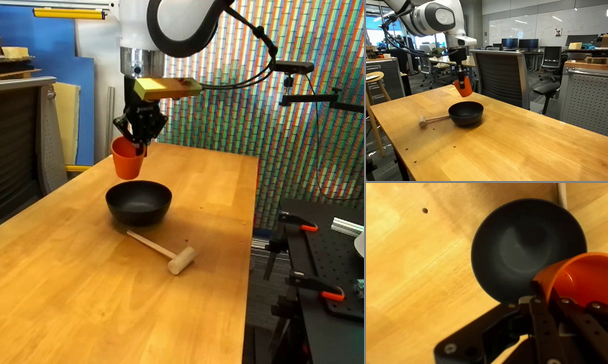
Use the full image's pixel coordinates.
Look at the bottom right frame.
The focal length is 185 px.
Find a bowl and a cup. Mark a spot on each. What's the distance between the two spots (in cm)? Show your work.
Bowl: at (519, 250), depth ≈ 33.3 cm
Cup: at (600, 281), depth ≈ 18.8 cm
Gap across the image ≈ 8.8 cm
Depth gap = 33.3 - 18.8 = 14.5 cm
Total distance = √(gap across the image² + depth gap²) = √(8.8² + 14.5²) = 17.0 cm
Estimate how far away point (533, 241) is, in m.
0.326
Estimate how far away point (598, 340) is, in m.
0.083
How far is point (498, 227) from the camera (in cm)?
29.8
